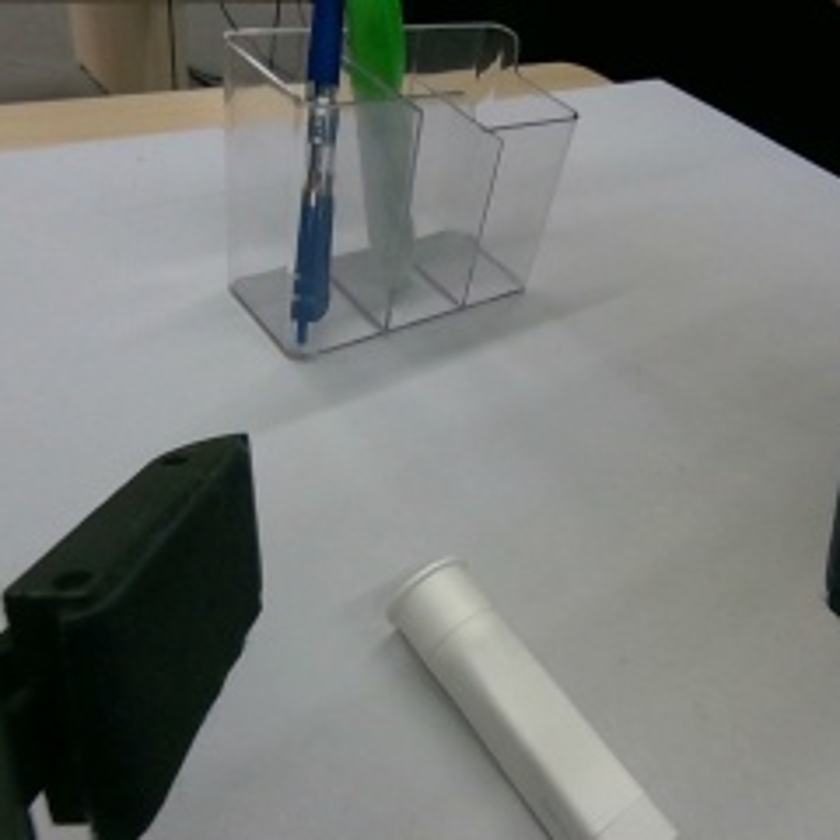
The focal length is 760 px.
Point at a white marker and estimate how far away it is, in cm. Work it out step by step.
Position in the image: (526, 712)
Edges: (486, 752), (562, 690)
Apparent size = sqrt((562 - 486)^2 + (752 - 690)^2) = 98 px
Physical size: about 2.5 cm
Depth = focal length * physical size / apparent size = 760 * 2.5 / 98 = 19.4 cm
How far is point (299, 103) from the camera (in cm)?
22.8
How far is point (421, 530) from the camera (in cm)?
24.6
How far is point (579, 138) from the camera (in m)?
0.522
